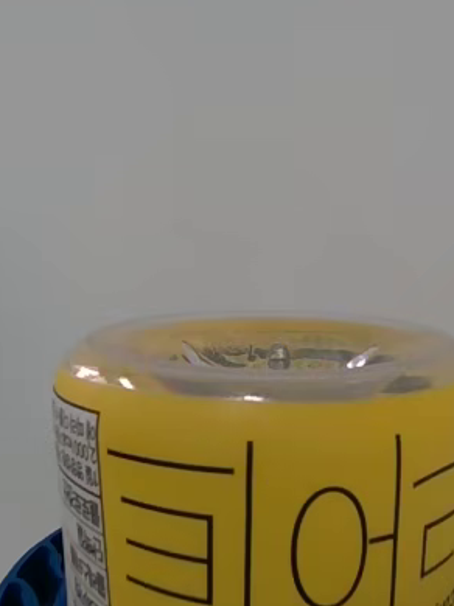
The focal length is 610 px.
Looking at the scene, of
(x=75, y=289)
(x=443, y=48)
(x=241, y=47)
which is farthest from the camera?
(x=75, y=289)

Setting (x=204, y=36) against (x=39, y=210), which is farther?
(x=39, y=210)

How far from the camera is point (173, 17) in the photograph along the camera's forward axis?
0.383 meters

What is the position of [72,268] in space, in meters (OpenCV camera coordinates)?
(-0.112, -0.025, 0.450)

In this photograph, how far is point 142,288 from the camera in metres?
0.421

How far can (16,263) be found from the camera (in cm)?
48.0

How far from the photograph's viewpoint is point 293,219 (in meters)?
0.359

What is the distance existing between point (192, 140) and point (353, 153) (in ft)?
0.355

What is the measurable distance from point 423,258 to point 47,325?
0.287 meters

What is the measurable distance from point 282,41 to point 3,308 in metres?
0.299

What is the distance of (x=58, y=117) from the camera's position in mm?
437

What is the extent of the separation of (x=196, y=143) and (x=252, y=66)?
0.192 ft

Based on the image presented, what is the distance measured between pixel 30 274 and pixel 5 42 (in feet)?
0.554

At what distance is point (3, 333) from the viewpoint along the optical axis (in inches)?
19.80

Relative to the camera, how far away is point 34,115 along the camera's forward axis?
44.7 cm

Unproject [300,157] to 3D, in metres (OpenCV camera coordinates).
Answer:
(0.043, -0.083, 0.351)

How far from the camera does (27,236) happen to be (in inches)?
18.48

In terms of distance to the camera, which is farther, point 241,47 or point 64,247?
point 64,247

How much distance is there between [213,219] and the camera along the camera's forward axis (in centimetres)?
38.7

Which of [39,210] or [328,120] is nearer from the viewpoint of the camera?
[328,120]

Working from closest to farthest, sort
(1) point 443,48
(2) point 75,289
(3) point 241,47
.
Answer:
1. (1) point 443,48
2. (3) point 241,47
3. (2) point 75,289

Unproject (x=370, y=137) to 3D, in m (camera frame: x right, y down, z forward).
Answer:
(0.078, -0.089, 0.327)

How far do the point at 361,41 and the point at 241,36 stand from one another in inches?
2.99
